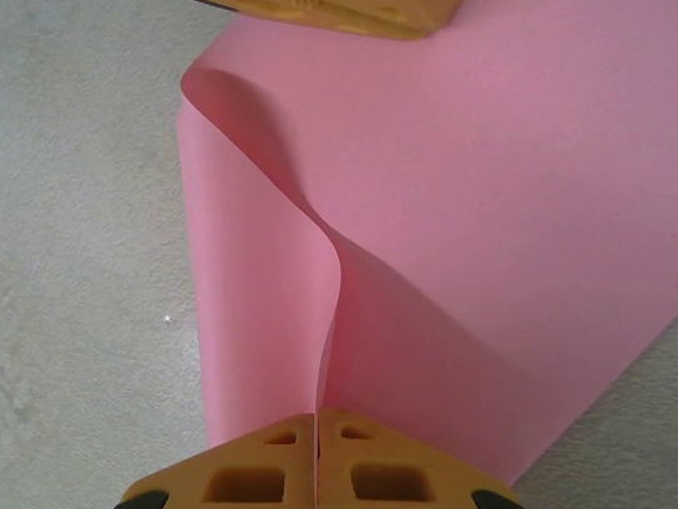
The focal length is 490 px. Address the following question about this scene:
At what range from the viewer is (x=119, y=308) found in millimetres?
117

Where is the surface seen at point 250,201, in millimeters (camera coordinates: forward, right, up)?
(102, -19, 11)

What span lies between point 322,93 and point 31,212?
0.089 metres

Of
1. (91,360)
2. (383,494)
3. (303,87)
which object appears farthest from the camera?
(91,360)

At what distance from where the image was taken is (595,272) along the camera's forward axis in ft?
0.259

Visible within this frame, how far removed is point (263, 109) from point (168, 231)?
0.036 metres

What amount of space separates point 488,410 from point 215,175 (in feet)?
0.234

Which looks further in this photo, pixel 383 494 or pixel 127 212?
pixel 127 212

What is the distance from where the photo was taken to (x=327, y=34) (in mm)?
97

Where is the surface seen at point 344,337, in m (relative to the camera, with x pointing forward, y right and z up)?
(0.095, 0.001, -0.016)

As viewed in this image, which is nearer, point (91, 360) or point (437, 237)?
point (437, 237)

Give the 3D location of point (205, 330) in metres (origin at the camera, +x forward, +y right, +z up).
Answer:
(0.107, -0.029, -0.017)

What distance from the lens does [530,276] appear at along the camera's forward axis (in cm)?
8.2

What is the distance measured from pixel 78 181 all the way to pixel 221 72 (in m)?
0.049

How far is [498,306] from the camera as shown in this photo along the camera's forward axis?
0.084 metres

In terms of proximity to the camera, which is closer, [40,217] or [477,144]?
[477,144]

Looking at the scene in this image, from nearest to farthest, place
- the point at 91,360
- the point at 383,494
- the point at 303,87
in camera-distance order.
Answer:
the point at 383,494 → the point at 303,87 → the point at 91,360

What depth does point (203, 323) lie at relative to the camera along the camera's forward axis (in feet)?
0.351

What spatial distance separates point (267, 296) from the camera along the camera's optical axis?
0.330ft

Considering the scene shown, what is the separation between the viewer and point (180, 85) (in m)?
0.110

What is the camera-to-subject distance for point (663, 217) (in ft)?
0.251

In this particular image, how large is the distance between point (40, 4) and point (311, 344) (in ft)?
0.389

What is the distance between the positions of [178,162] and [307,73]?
0.119 feet
